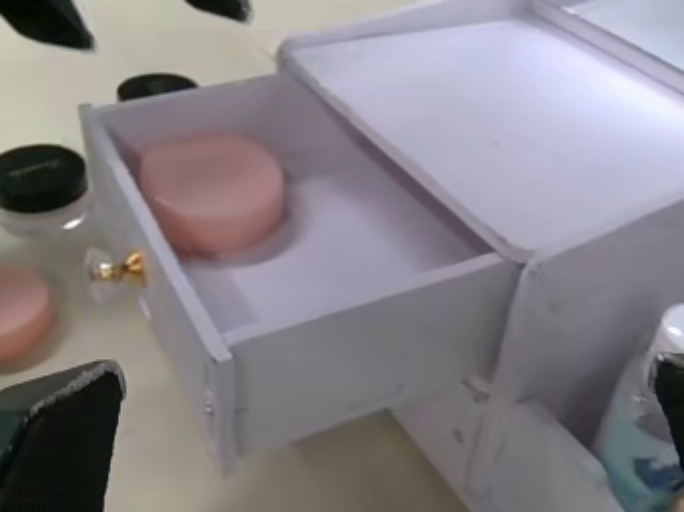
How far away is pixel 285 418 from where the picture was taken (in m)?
0.22

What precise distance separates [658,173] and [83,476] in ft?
0.73

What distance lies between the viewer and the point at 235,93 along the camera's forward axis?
31.1 cm

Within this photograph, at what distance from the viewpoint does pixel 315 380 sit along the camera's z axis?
0.21m

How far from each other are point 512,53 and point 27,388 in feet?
0.96

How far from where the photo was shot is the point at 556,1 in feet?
1.25

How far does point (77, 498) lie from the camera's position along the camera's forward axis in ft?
0.26

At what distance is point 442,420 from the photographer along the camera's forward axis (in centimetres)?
28.2

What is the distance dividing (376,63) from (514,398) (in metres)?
0.14

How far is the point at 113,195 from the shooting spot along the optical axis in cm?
26.6

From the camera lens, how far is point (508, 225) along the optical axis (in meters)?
0.23

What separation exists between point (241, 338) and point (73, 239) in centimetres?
24.7

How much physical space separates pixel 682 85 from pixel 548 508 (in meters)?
0.17

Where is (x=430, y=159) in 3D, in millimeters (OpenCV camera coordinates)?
(29, -31, 259)

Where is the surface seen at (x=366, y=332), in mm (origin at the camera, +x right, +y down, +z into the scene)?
(7, 21, 213)

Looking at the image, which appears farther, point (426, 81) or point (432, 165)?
point (426, 81)

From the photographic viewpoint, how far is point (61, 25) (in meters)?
0.28

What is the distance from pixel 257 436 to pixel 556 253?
0.10m

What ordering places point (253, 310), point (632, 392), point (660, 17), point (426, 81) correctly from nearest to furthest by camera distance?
point (632, 392) → point (253, 310) → point (426, 81) → point (660, 17)

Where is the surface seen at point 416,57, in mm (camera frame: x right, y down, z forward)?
(30, -80, 326)

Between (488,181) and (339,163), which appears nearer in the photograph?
(488,181)

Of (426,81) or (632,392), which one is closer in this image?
(632,392)

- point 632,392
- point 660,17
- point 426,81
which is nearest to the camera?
point 632,392
